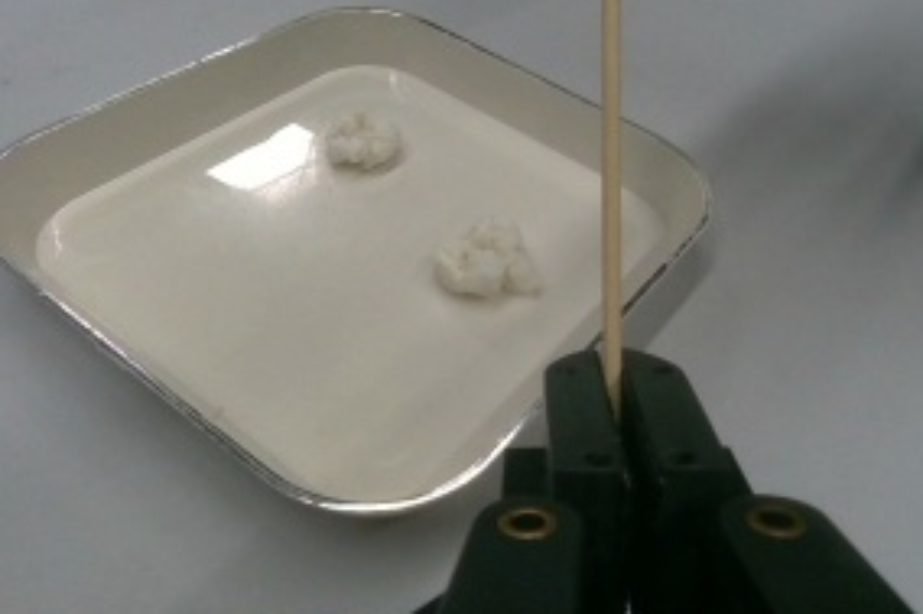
grip width for the small crumb at [482, 268] (millimeters):
23
depth reading for the small crumb at [482, 268] (millimeters):
178
the tray z distance from camera (millimeters):
179
